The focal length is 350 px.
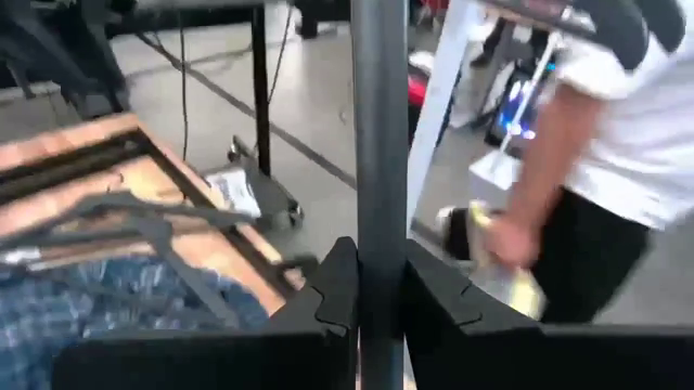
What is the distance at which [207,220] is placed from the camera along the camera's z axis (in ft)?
1.95

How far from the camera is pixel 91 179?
642 millimetres

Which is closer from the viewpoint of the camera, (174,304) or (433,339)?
(433,339)

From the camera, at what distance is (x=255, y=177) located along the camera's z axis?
1579mm

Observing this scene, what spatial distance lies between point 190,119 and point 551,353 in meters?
2.37

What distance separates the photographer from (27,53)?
10.33 inches

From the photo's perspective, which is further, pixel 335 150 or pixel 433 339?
pixel 335 150

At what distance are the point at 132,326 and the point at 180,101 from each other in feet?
7.15

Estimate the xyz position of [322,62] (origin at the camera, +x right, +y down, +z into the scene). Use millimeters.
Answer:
(-179, -1158, 3029)

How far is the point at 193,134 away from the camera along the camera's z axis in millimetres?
2018

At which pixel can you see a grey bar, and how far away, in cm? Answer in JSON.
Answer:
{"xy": [380, 217], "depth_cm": 8.1}

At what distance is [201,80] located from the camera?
254.3cm

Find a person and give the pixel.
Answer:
(607,141)

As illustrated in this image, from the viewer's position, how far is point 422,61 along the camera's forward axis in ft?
8.71

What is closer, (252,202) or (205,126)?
(252,202)

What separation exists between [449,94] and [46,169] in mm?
709

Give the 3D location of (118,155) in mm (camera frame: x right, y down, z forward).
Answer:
(-438, -78, 677)

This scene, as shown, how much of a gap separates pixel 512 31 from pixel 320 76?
1399 millimetres

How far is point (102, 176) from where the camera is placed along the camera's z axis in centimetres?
64.9
